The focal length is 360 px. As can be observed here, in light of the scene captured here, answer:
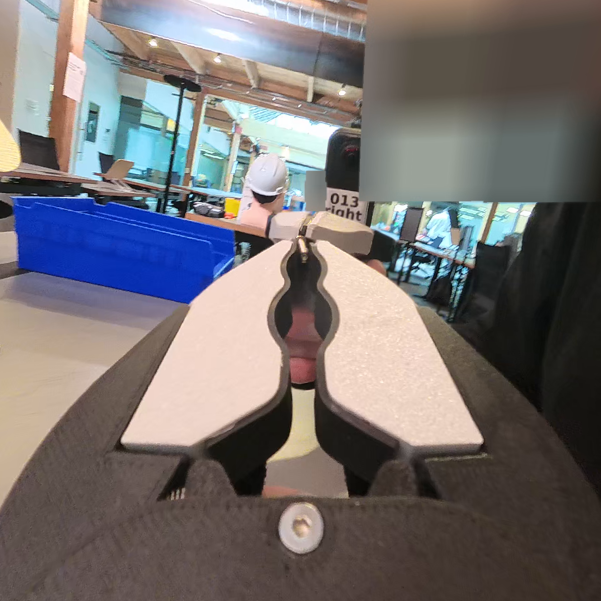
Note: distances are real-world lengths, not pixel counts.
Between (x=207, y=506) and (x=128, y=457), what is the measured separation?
0.019m

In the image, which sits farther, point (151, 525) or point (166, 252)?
point (166, 252)

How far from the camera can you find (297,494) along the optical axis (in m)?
0.254

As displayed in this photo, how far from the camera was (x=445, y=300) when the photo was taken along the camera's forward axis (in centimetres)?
483.0

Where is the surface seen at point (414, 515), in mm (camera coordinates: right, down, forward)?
(16, 29, 52)

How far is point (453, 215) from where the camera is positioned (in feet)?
14.906

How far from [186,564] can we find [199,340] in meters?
0.045

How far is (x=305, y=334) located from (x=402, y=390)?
0.167 m

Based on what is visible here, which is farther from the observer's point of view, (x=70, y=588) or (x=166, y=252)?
(x=166, y=252)

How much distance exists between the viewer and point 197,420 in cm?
6.9

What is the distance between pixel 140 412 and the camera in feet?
0.230

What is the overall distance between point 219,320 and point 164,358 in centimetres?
1.6

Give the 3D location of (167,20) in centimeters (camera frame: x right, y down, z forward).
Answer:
(-150.1, -317.7, 391.2)

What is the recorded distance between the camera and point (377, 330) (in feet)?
0.286

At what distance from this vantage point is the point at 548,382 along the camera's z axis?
29.9 cm

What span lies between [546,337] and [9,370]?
46.8cm

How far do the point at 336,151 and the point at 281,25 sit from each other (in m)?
4.674

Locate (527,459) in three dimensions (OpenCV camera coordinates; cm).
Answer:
(3.8, 2.6, 6.3)

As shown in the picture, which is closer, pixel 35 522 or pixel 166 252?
pixel 35 522

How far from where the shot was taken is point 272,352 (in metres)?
0.082

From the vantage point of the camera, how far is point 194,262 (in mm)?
525
